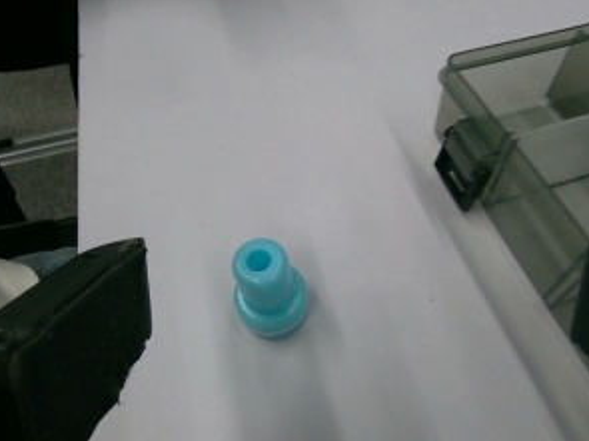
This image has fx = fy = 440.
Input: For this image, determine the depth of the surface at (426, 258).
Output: Maybe 6.8 inches.
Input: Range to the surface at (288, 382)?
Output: 6.0 inches.
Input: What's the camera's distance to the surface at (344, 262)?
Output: 6.9 inches or so.
